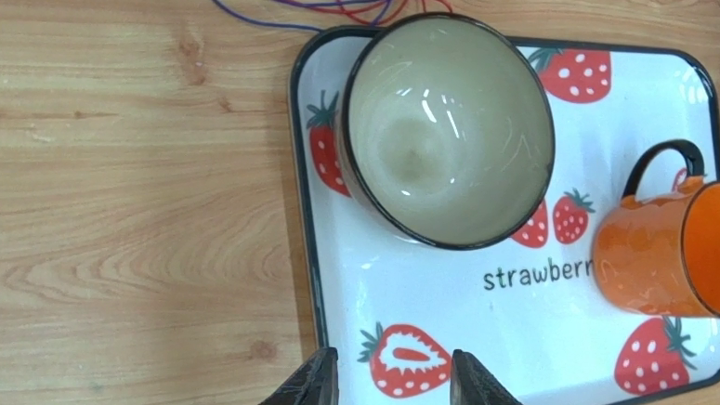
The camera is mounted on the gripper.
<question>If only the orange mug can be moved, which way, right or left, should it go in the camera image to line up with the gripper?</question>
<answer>left</answer>
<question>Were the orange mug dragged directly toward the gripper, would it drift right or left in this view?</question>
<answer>left</answer>
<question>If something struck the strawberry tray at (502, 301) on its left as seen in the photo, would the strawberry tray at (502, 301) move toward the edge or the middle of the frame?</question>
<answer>the edge</answer>
